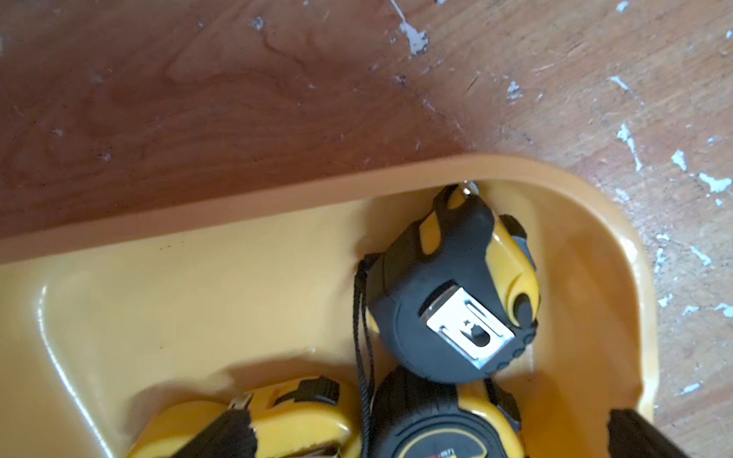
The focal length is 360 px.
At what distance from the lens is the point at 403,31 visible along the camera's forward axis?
0.139m

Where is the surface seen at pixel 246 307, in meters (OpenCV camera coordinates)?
(-0.052, 0.033, 0.176)

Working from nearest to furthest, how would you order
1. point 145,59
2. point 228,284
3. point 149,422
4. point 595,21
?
point 595,21, point 145,59, point 228,284, point 149,422

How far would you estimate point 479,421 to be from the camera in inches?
5.46

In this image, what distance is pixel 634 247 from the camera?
0.085 metres

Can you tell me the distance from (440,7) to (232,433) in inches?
5.70

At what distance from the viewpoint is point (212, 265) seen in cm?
17.1

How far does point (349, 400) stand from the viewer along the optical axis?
17.0 centimetres

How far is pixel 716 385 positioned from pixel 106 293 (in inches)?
11.98

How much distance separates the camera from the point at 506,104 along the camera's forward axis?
142 mm

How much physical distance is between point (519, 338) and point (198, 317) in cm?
14.0

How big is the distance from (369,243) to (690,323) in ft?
0.545

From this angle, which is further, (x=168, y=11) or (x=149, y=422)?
(x=149, y=422)

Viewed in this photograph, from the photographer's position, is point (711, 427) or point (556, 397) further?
point (711, 427)

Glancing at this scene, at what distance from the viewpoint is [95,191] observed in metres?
0.167

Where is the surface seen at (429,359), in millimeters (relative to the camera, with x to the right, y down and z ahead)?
(24, 45, 133)

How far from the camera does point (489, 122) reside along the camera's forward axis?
14.5cm

